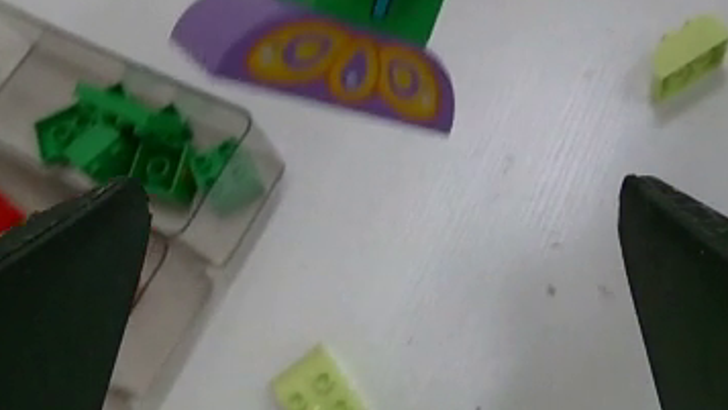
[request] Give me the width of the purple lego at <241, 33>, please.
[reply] 0.7 in, roughly.
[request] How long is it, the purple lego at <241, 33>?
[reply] Approximately 2.5 in.
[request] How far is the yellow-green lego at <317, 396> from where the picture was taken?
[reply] Its depth is about 15.6 in.
